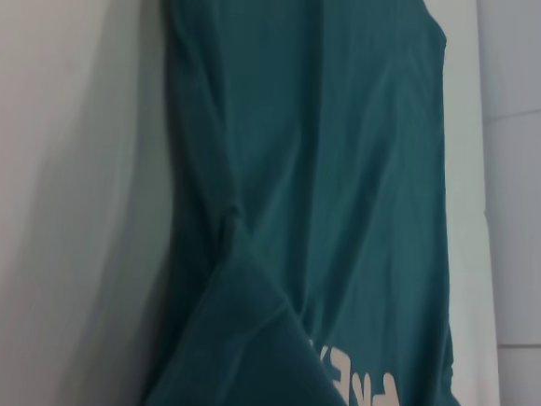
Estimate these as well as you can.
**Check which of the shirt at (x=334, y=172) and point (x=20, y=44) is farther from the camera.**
shirt at (x=334, y=172)

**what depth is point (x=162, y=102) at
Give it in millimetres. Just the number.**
251

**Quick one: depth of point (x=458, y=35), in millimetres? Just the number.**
906

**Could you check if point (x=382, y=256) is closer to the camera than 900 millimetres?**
Yes

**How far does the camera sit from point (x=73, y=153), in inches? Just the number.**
8.0

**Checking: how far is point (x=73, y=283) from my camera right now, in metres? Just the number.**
0.196

